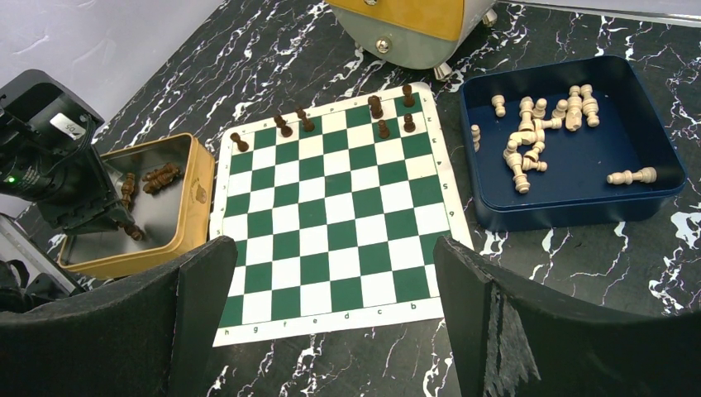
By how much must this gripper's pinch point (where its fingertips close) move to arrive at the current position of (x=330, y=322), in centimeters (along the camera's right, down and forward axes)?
(-1.6, 11.6, 25.0)

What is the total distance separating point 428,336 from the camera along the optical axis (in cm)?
36.8

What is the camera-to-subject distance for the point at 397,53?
506mm

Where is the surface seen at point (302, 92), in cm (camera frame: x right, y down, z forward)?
(-7.8, -17.9, 58.2)

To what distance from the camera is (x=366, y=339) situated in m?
0.382

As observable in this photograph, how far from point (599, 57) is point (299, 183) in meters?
0.395

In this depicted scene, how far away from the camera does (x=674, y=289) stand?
0.335 m

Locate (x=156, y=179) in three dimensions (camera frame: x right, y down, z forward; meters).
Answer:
(-0.297, -0.034, 0.544)

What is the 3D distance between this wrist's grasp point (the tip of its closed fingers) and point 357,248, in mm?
285

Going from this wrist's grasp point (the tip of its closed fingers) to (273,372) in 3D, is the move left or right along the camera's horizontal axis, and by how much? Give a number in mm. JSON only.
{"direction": "left", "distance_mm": 77}

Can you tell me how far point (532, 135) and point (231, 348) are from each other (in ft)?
1.429

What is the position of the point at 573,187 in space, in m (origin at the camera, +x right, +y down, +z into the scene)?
(0.249, -0.017, 0.399)

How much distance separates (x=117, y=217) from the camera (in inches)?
18.11

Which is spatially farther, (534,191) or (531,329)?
(534,191)

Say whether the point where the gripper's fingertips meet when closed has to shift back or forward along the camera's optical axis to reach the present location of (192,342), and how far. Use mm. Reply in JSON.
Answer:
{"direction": "back", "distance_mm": 41}

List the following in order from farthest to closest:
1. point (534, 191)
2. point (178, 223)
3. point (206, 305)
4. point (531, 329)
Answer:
point (178, 223), point (534, 191), point (206, 305), point (531, 329)

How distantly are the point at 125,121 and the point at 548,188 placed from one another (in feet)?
2.332

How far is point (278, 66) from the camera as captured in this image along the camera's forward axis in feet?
2.059

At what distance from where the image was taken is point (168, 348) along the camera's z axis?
0.094 metres

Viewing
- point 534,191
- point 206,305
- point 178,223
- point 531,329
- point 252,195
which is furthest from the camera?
point 252,195

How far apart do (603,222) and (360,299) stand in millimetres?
272

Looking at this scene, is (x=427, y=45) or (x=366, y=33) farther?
(x=366, y=33)

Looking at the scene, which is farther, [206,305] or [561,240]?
[561,240]

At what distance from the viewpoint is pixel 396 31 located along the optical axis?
0.469m

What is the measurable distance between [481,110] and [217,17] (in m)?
0.594

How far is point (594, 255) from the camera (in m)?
0.365

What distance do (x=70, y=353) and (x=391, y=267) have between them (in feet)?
1.200
